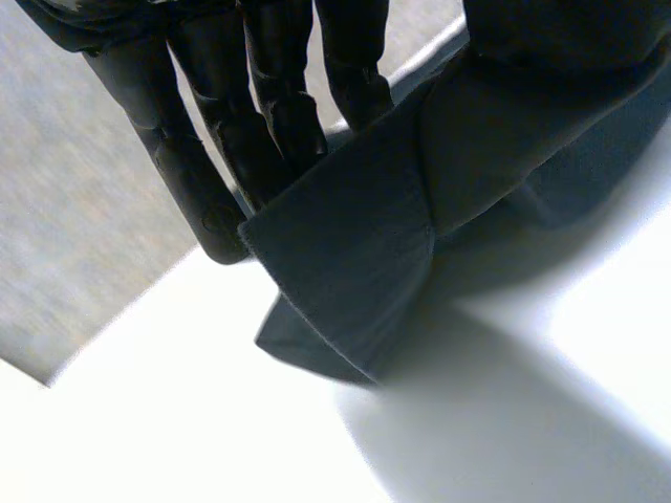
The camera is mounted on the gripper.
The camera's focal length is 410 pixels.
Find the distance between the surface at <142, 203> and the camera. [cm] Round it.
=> 65
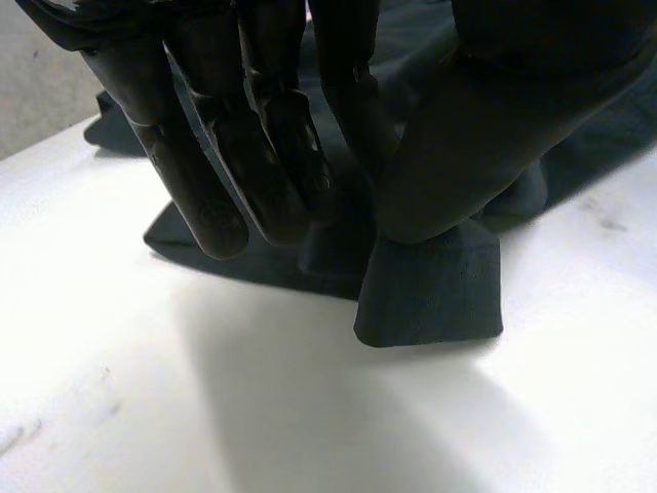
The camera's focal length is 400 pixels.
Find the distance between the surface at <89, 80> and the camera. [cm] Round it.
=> 61
